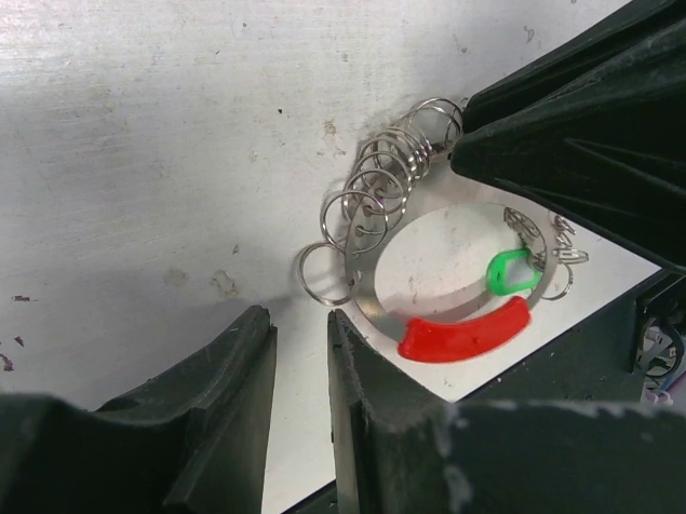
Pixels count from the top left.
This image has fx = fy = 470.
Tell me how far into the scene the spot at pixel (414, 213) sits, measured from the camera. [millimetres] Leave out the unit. 192
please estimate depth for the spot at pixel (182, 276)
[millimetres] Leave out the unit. 138
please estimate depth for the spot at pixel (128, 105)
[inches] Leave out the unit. 4.6
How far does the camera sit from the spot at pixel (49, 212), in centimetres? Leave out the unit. 11.2
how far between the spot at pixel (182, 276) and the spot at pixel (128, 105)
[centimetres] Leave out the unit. 5.0
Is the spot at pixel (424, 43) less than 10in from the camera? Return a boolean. true
